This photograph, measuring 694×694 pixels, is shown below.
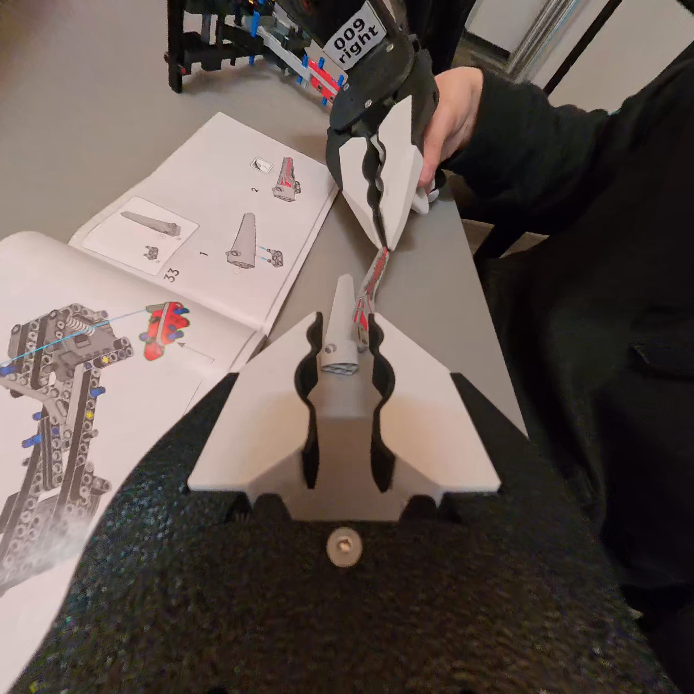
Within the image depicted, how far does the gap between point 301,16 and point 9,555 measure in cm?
32.3

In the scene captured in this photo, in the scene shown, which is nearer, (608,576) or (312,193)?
(608,576)

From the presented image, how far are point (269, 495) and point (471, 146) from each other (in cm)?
34.1

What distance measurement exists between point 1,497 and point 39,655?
13.4 cm

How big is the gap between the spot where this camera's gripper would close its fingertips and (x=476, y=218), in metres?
0.369

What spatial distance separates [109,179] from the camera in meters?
0.204

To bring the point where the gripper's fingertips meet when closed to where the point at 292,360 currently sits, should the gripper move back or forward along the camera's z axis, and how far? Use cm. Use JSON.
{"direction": "back", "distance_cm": 5.1}

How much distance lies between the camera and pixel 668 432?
202 millimetres

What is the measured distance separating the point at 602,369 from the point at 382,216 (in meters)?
0.216

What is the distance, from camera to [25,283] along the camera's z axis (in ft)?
0.450

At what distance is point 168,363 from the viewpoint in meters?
0.146

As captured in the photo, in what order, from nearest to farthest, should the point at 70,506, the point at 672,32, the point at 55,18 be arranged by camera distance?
the point at 70,506
the point at 55,18
the point at 672,32

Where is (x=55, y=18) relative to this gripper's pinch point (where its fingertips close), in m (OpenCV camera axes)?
(-0.250, -0.268, 0.097)

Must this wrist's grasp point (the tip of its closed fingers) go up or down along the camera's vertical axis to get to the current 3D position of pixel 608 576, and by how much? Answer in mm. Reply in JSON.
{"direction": "down", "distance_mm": 54}

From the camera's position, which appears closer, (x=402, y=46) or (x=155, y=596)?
(x=155, y=596)

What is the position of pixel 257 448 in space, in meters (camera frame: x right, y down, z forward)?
(-0.022, 0.025, 0.071)

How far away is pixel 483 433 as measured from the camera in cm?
7.5

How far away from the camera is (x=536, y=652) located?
0.040 metres

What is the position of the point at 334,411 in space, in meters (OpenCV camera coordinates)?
(-0.008, 0.042, 0.189)

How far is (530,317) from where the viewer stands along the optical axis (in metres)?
0.294

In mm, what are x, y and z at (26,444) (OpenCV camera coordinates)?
(-145, 44, 131)

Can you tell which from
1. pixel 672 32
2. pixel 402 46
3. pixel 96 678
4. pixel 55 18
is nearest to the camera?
pixel 96 678

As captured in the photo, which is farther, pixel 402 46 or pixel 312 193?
pixel 312 193

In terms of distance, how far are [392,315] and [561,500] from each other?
0.186 m

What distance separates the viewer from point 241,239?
0.709 ft

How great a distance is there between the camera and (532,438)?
259 mm

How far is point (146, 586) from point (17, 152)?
286 millimetres
